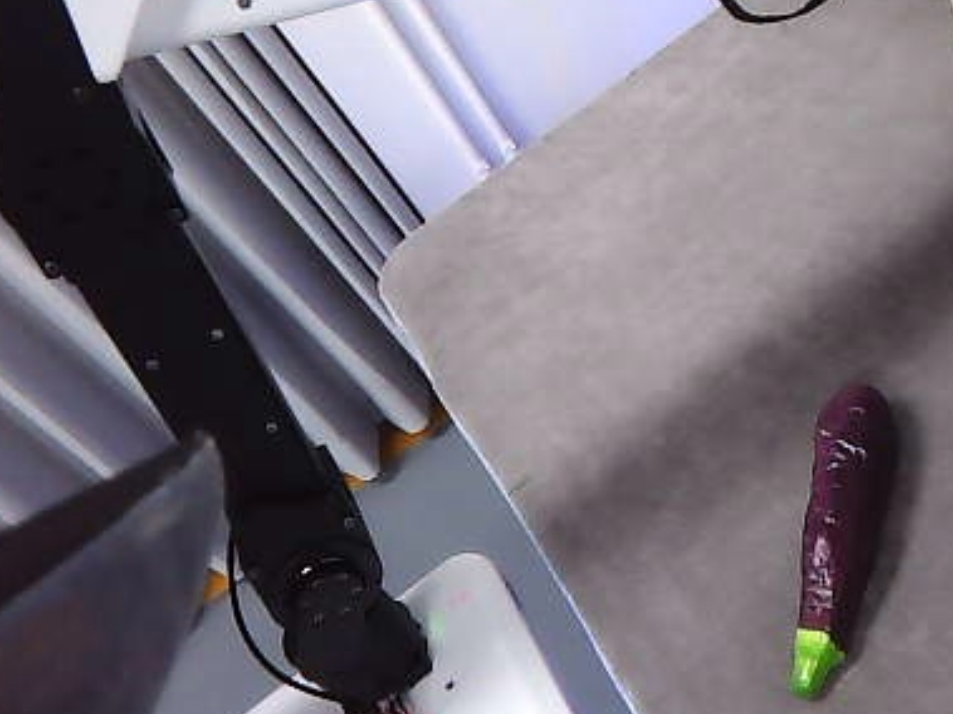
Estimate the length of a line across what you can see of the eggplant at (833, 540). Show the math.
Physical span: about 4.1 cm
Endpoints: (803, 536), (881, 547)
Apparent span = sqrt((881 - 803)^2 + (547 - 536)^2) = 79 px
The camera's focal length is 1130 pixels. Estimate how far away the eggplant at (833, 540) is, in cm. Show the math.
Distance = focal length * physical span / apparent span = 1130 * 4.1 / 79 = 58.6 cm
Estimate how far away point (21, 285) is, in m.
1.51
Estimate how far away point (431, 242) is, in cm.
96.1
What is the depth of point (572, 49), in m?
1.66
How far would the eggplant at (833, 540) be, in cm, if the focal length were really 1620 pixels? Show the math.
Distance = focal length * physical span / apparent span = 1620 * 4.1 / 79 = 84.1 cm
